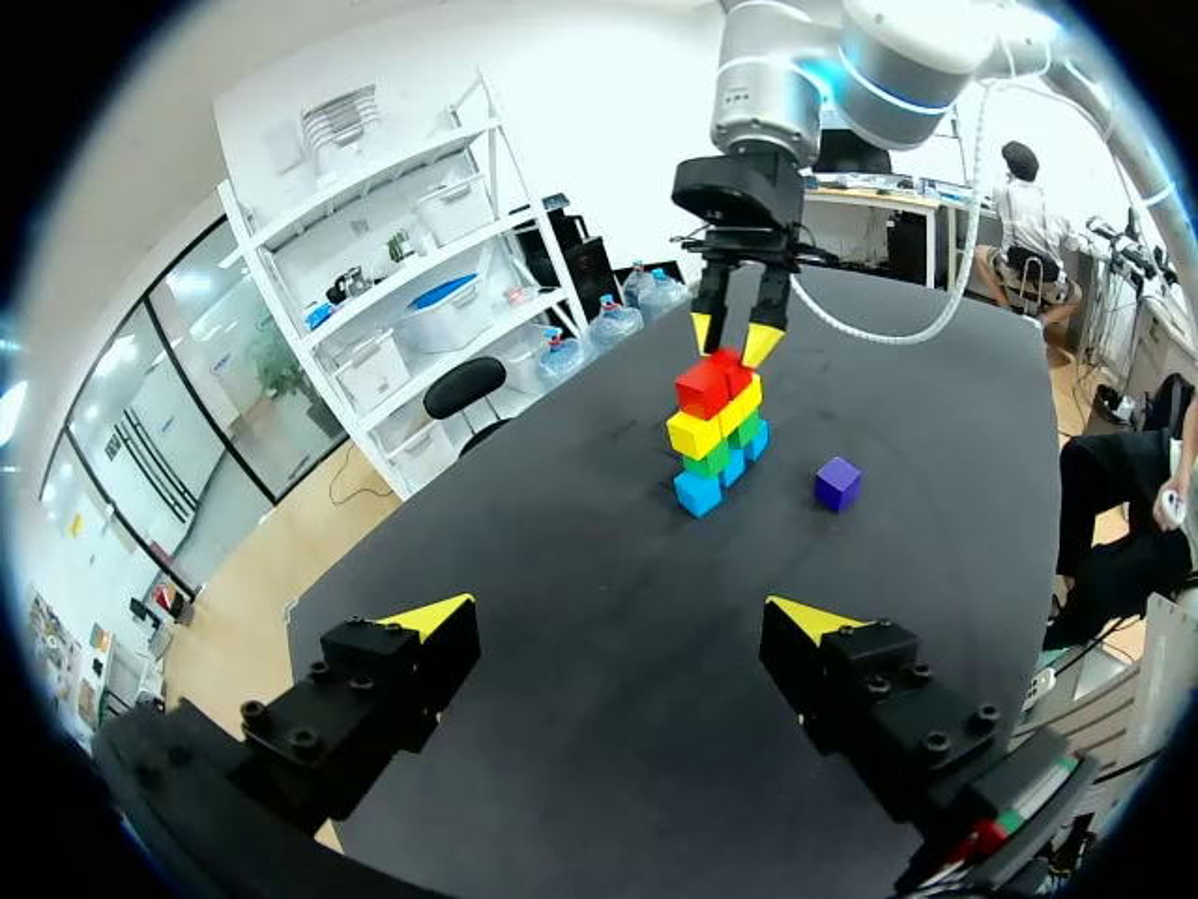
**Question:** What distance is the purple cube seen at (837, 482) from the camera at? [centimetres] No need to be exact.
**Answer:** It's about 29 centimetres away.

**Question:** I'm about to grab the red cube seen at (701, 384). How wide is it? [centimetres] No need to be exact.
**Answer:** I'd say 4 centimetres.

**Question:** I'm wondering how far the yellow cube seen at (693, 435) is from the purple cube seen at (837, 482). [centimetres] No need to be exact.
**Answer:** 13 centimetres

